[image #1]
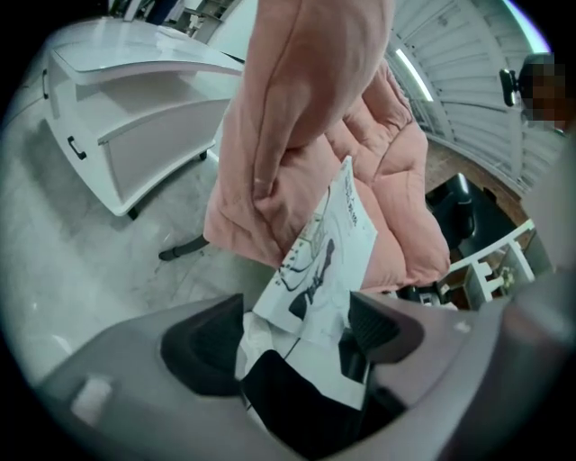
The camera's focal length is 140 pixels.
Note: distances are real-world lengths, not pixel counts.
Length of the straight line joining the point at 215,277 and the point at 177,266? 12.8 centimeters
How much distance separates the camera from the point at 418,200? 34.0 centimeters
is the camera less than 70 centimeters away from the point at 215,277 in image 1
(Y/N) Y
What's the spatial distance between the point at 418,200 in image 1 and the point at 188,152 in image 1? 79.6 centimeters
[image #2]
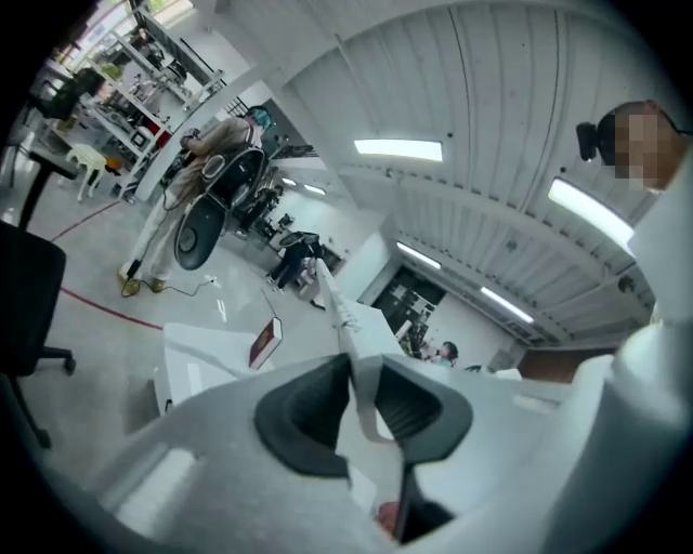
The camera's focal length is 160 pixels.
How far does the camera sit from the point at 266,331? 71.2 centimeters
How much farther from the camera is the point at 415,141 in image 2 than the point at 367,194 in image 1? 87.6 centimeters
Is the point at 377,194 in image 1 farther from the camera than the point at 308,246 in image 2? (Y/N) N
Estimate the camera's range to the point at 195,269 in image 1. 36.7 centimeters
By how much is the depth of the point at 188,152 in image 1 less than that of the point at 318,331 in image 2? 221.5 centimeters
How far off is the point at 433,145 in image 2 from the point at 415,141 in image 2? 19.4 centimeters
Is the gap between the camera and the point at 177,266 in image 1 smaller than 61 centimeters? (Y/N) Y
